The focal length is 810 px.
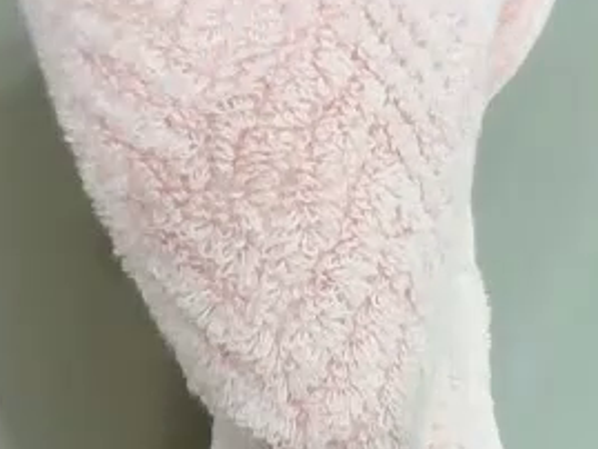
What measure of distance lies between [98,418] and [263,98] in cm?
15.5

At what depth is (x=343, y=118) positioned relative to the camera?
10.8 centimetres

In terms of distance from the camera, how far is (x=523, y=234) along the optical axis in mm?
378

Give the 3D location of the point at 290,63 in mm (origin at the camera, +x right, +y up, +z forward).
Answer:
(-1, 21, 106)

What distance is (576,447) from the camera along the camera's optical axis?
0.425 meters

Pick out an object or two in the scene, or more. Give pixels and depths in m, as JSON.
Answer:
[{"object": "towel", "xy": [276, 172], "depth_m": 0.107}]

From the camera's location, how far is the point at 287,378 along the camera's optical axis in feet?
0.359

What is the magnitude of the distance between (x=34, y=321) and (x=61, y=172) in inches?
1.67

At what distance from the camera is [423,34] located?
0.110m

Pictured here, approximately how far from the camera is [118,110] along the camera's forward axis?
0.347 ft

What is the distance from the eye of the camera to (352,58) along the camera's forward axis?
0.107 meters

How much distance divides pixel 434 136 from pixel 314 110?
18mm

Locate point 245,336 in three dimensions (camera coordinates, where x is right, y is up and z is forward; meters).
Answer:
(-0.007, -0.015, 0.109)

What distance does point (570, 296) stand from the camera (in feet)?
1.350

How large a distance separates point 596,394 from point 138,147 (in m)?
0.400
